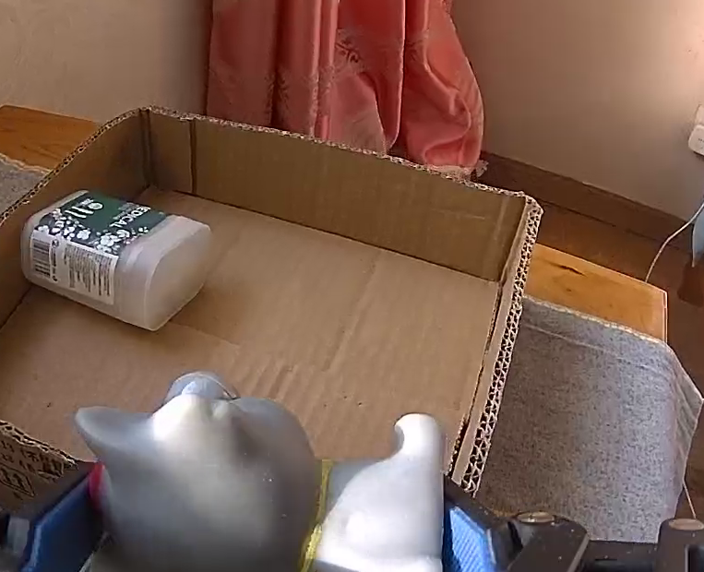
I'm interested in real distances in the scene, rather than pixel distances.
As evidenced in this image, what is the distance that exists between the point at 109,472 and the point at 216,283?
275 mm

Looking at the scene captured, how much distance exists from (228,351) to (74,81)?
1.537 ft

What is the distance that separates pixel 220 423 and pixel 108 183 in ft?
1.07

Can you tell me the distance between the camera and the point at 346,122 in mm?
1097

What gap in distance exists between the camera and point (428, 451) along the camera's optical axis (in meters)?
0.13

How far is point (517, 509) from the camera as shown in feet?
1.03

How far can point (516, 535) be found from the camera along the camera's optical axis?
0.321 feet

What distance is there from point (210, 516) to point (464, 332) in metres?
0.28

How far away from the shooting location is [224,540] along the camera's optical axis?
0.11 meters

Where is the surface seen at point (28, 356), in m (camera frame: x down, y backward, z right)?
(0.035, -0.322, -0.165)

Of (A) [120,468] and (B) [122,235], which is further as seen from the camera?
(B) [122,235]

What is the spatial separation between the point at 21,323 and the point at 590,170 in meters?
1.37

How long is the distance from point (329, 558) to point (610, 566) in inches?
2.04

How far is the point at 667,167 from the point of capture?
1.41 m

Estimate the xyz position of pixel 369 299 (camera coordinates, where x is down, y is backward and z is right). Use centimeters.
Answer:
(0.8, -39.2, 1.0)

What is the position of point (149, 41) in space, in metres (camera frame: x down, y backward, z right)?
(-0.307, -0.789, -0.243)

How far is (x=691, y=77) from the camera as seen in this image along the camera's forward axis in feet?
4.15

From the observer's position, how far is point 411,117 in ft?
3.97

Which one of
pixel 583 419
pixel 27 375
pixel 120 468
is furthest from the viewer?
pixel 583 419

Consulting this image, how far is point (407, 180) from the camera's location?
39.5 centimetres

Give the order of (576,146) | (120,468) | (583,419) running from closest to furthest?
(120,468)
(583,419)
(576,146)

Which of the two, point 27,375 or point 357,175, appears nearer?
point 27,375

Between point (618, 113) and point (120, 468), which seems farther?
point (618, 113)
